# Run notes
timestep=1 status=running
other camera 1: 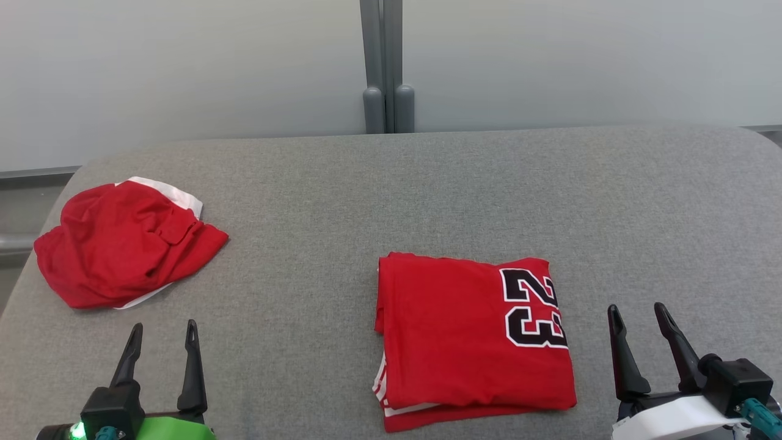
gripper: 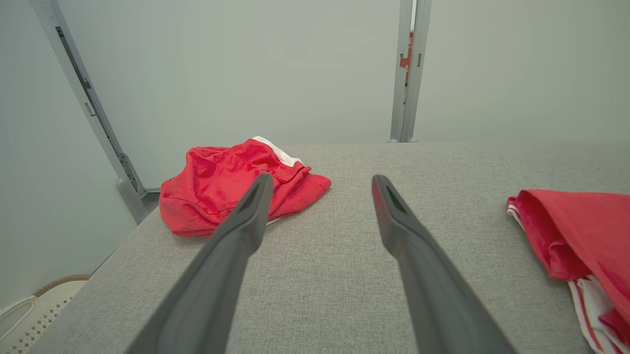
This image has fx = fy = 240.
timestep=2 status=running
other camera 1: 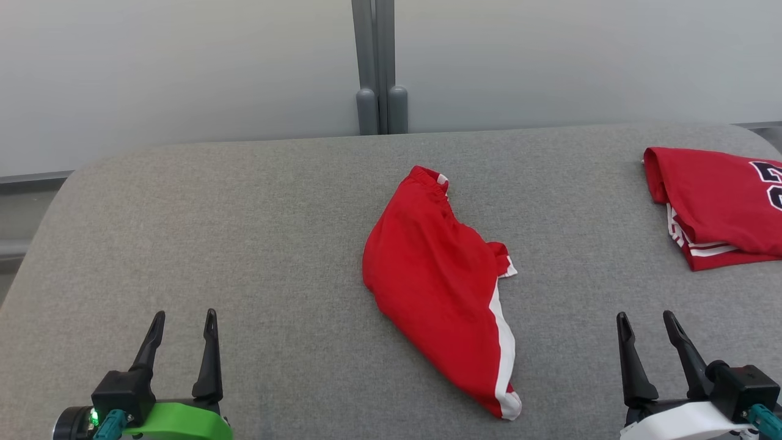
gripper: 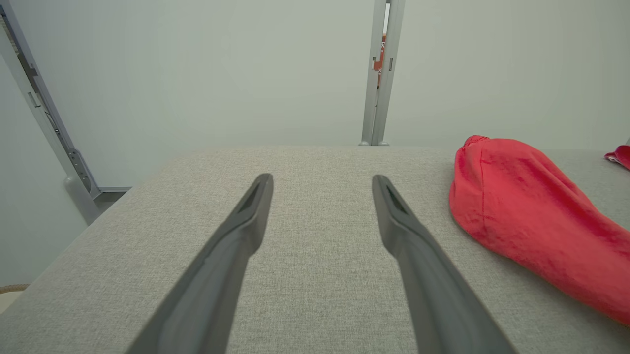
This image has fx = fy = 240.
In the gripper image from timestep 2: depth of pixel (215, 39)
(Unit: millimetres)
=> 637 millimeters
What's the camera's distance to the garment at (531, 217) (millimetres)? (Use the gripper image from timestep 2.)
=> 218 millimeters
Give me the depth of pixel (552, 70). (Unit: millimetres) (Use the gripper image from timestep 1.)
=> 656 millimeters
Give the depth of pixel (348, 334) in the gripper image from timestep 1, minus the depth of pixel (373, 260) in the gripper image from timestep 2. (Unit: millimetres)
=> -49 millimeters
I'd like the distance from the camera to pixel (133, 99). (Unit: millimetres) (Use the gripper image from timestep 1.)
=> 763 millimeters
